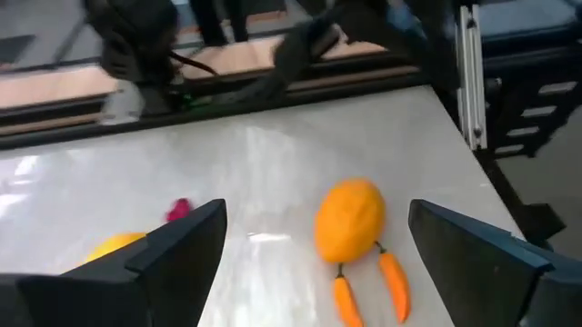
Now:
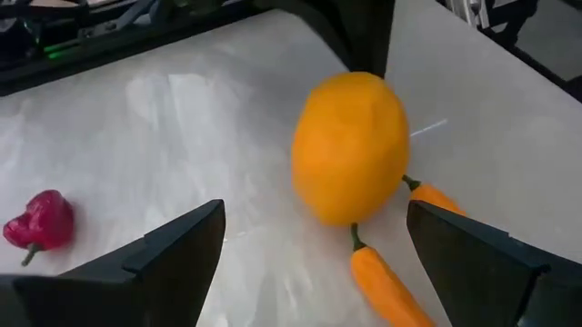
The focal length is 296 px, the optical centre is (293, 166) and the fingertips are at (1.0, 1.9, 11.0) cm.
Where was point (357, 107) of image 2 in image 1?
[352, 206]
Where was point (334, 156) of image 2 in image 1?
[336, 229]
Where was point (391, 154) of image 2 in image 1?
[367, 233]
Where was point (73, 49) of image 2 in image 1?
[206, 107]
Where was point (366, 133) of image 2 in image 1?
[353, 220]
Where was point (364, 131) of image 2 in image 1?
[353, 219]
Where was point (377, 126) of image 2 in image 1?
[359, 218]
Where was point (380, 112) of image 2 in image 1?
[364, 210]
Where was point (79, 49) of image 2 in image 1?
[209, 108]
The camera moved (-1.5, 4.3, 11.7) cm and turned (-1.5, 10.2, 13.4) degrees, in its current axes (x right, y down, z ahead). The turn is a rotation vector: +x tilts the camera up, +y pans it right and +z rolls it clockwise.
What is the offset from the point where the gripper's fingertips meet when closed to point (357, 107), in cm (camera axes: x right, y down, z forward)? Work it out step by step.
Same point in image 1: (352, 206)
Lens distortion: small
Without the rotation = (352, 206) rotated by (1.5, -10.2, -13.4) degrees = (305, 189)
Shift in y = 189 − 107 = 82 px
Pixels from centre = 189 − 166 = 23 px
Depth = (focal length × move down − pixels from centre × move ahead) / shift = (296 × 4.3 − 23 × 11.7) / 82 = (1272.8 − 269.1) / 82 = 1003.7 / 82 = 12.2 cm
Right of the camera = (x − centre x) × depth / focal length = (357 − 293) × 12.2 / 296 = 2.6 cm
Down from the camera = (y − centre y) × depth / focal length = (107 − 166) × 12.2 / 296 = -2.4 cm
Offset = (right, down, depth) − fingertips = (2.6, -2.4, 12.2) − (1.0, 1.9, 11.0) = (1.6, -4.3, 1.2) cm
Would the fingertips close on that exact spot? no
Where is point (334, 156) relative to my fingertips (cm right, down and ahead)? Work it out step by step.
Same point in image 1: (336, 229)
Lens distortion: small
Without the rotation = (336, 229) rotated by (1.5, -10.2, -13.4) degrees = (296, 215)
Shift in y = 215 − 156 = 59 px
Pixels from centre = 215 − 166 = 49 px
Depth = (focal length × move down − pixels from centre × move ahead) / shift = (296 × 4.3 − 49 × 11.7) / 59 = (1272.8 − 573.3) / 59 = 699.5 / 59 = 11.9 cm
Right of the camera = (x − centre x) × depth / focal length = (334 − 293) × 11.9 / 296 = 1.6 cm
Down from the camera = (y − centre y) × depth / focal length = (156 − 166) × 11.9 / 296 = -0.4 cm
Offset = (right, down, depth) − fingertips = (1.6, -0.4, 11.9) − (1.0, 1.9, 11.0) = (0.6, -2.3, 0.9) cm
Would the fingertips close on that exact spot? no
